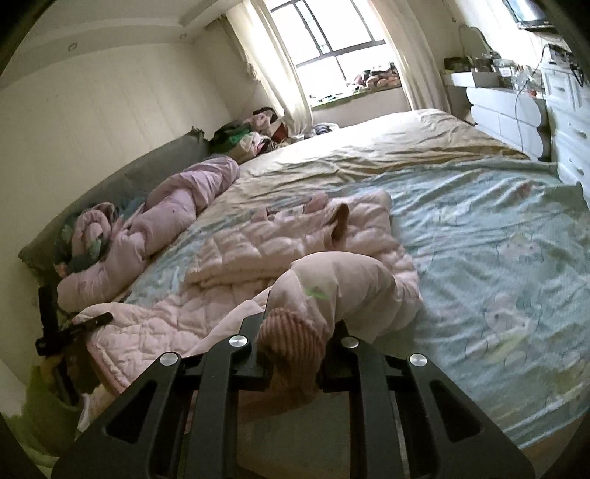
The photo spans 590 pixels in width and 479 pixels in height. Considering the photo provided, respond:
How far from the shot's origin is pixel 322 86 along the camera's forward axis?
108.20 inches

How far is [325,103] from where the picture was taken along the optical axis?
251.5cm

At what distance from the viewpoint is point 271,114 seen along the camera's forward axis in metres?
2.453

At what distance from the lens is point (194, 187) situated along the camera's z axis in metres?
1.228

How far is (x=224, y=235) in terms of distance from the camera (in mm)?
614

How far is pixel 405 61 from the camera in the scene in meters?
1.723

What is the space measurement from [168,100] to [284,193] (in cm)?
237.2

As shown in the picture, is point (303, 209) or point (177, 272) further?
point (177, 272)

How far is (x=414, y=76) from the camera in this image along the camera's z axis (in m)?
1.799

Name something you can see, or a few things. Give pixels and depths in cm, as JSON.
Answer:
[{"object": "beige sheet", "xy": [368, 147], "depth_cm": 95.0}]

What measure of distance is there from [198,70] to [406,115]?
2.969 meters

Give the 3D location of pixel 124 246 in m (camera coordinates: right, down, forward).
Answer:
(-0.822, 0.023, 0.876)

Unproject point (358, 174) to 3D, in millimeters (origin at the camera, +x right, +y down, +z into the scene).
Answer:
(222, -232, 731)

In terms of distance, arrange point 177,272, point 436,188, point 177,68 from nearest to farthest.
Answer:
point 436,188, point 177,272, point 177,68

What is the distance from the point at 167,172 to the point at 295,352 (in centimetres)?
217.0

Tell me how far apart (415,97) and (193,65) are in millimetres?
3042

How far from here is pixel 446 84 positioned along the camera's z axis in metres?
1.711

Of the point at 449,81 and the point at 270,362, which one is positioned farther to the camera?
the point at 449,81
